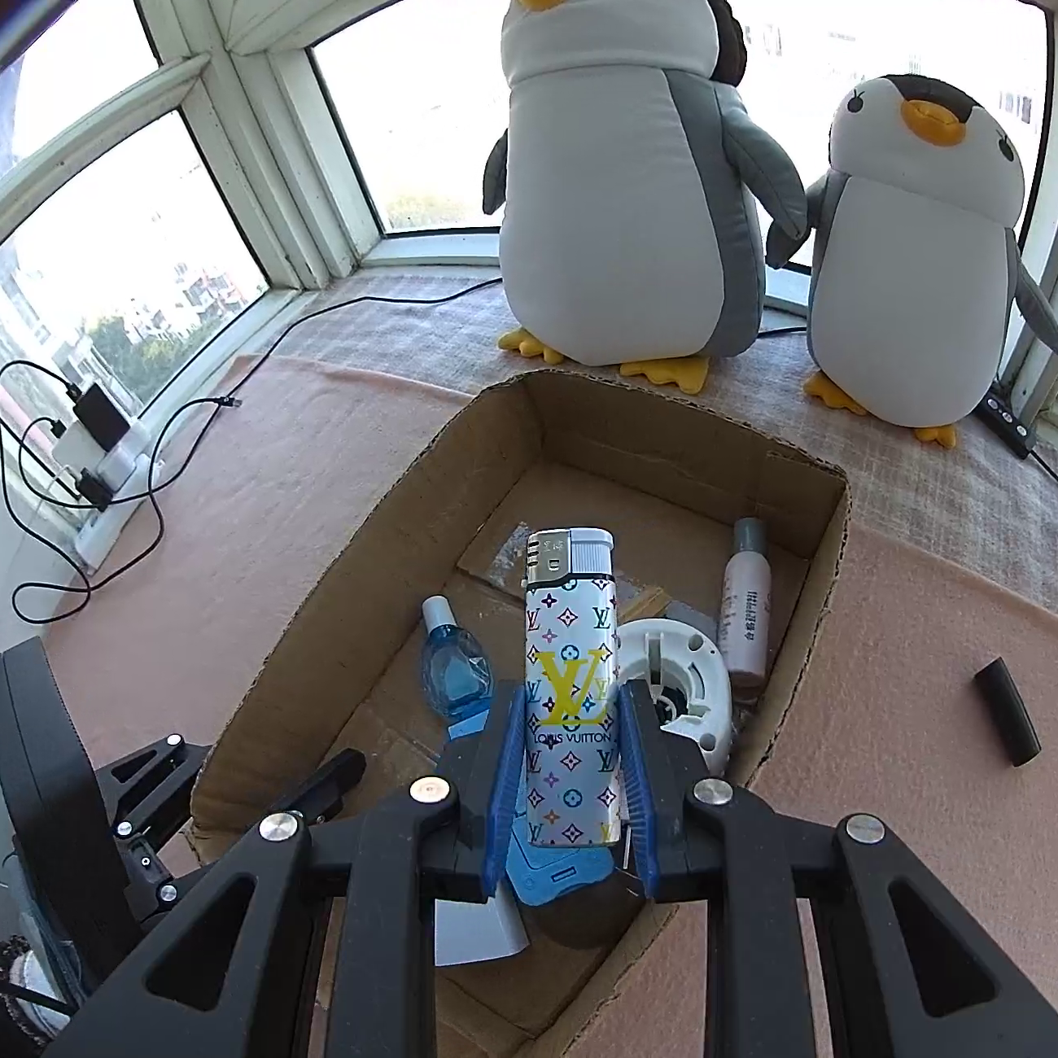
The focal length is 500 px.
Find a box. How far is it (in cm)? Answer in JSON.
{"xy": [548, 449], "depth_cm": 26.9}
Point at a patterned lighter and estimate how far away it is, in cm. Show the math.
Pixel: (574, 784)
Edge pixels: (526, 688), (614, 686)
Size in the image = √((614 − 526)² + (688 − 686)²) = 88 px
Actual size ≈ 2.1 cm
Depth = focal length × actual size / size in the image = 500 × 2.1 / 88 = 11.9 cm
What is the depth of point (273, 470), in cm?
32.9
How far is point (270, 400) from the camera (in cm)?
38.4
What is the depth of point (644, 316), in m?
0.27
